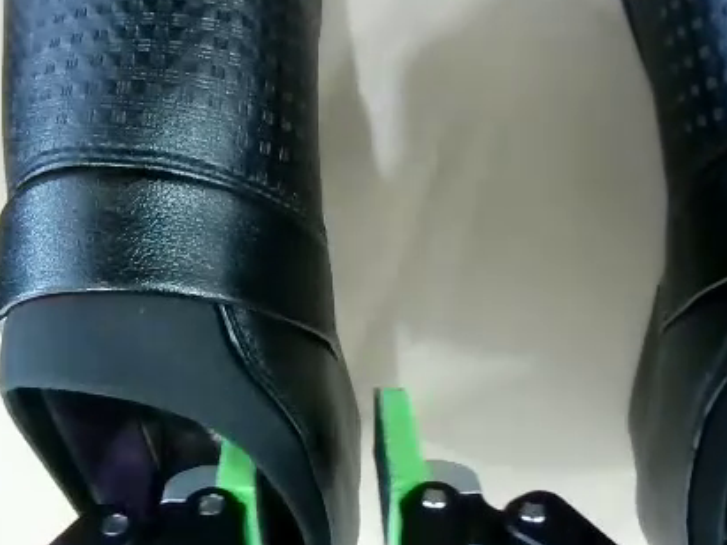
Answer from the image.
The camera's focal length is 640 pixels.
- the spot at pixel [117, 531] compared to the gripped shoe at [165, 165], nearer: The spot at pixel [117, 531].
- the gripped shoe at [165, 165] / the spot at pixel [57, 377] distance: 0.042 meters.
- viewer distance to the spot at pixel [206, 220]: 0.109 meters.
